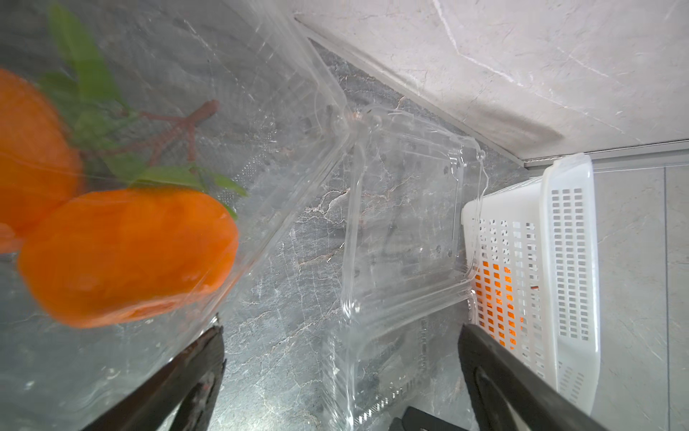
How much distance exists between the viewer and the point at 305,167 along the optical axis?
19.3cm

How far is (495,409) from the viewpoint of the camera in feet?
0.26

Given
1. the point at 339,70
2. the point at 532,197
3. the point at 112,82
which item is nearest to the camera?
the point at 112,82

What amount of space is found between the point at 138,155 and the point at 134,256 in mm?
80

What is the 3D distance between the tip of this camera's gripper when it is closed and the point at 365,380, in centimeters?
17.3

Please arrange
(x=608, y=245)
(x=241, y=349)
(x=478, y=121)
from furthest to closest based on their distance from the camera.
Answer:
(x=608, y=245)
(x=478, y=121)
(x=241, y=349)

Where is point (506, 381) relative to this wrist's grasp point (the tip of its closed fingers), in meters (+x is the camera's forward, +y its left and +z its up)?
(-0.025, -0.048, 0.002)

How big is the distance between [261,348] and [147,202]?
13.1 cm

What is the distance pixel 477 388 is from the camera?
8.5 centimetres

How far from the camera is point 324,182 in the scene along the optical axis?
204 millimetres

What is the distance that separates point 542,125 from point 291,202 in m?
0.40

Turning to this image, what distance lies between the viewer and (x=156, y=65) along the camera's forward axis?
0.14m

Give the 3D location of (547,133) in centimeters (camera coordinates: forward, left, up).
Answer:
(39.2, -33.2, 11.1)

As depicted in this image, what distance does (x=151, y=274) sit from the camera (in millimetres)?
83

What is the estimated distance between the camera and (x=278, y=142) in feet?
0.59

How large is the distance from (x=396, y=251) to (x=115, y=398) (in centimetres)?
22.6

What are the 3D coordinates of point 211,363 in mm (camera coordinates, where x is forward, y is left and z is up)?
(86, 47, -52)

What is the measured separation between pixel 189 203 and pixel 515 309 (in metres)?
0.34

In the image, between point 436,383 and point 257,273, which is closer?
point 257,273

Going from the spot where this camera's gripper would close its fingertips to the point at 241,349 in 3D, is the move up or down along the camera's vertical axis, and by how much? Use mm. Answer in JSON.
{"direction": "down", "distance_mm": 40}

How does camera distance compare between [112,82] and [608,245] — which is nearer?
[112,82]

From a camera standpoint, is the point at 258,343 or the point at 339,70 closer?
the point at 258,343

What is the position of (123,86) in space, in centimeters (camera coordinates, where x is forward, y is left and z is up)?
(12.9, 11.8, 6.0)

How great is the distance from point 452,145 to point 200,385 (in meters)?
0.34

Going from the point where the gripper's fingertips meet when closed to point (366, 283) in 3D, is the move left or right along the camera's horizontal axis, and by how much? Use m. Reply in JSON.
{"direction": "right", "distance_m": 0.022}

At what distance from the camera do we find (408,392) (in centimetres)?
26.9

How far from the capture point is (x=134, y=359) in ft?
0.43
